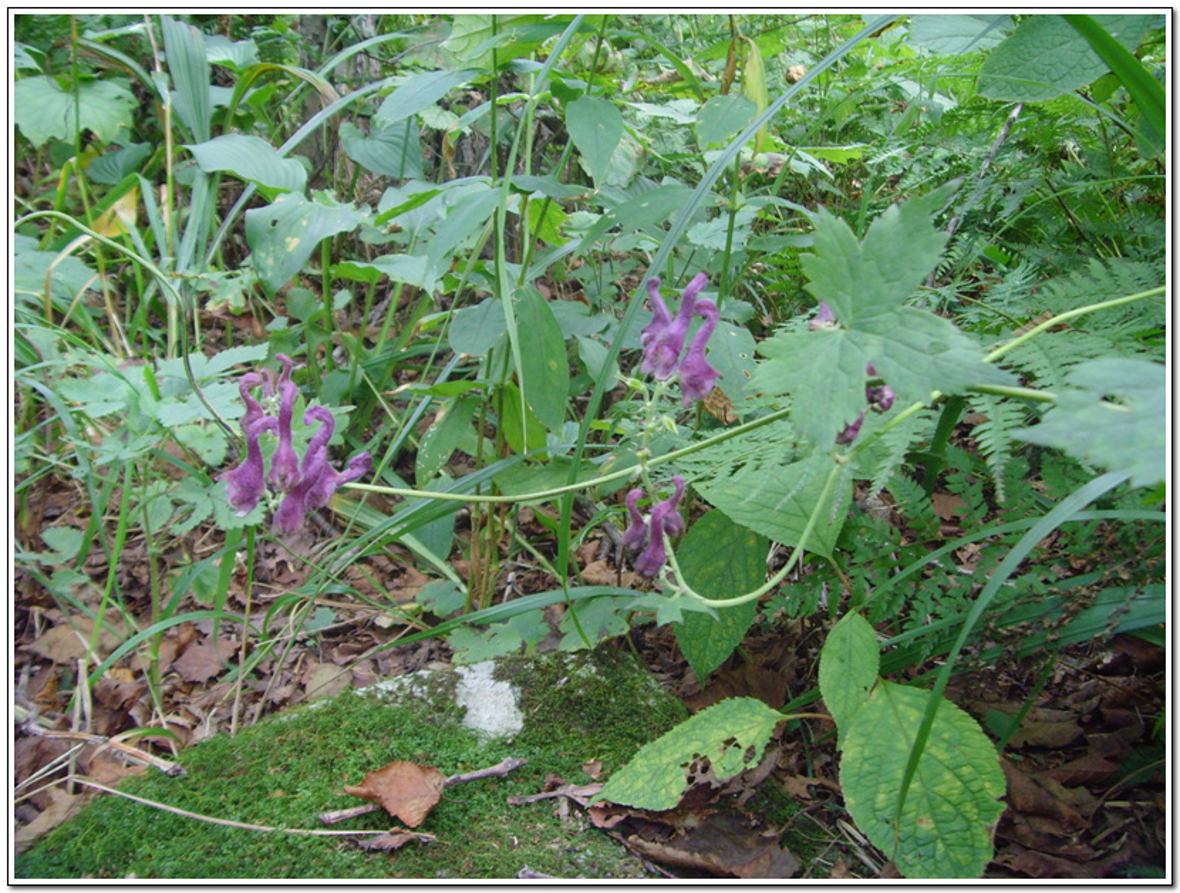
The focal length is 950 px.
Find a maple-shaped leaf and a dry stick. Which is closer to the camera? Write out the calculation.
Maple-shaped leaf: at (872, 324), depth ≈ 28.9 cm
Dry stick: at (445, 784), depth ≈ 38.9 cm
Depths: 28.9 < 38.9
Closer to the camera: maple-shaped leaf
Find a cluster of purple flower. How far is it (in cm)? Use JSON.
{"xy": [285, 460], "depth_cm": 36.1}
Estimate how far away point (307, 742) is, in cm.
41.4
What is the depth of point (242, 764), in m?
0.407
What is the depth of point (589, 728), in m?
0.429
